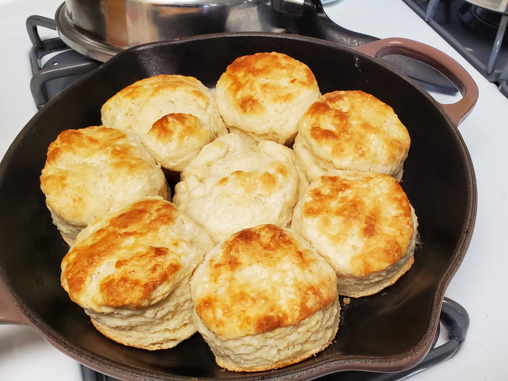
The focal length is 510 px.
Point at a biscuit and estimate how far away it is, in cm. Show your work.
Position in the image: (137, 274)
Opposite edges: (126, 344), (150, 198)
Size in the image = √((150 - 126)² + (344 - 198)²) = 148 px
True size ≈ 7.1 cm
Depth = focal length × true size / size in the image = 510 × 7.1 / 148 = 24.5 cm
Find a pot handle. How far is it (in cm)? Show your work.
Position in the image: (436, 64)
Opposite edges: (376, 41), (476, 100)
Size in the image = √((476 - 376)² + (100 - 41)²) = 116 px
True size ≈ 7.8 cm
Depth = focal length × true size / size in the image = 510 × 7.8 / 116 = 34.3 cm
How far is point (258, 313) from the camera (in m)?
0.23
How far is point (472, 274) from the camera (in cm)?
30.9
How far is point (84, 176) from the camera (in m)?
0.27
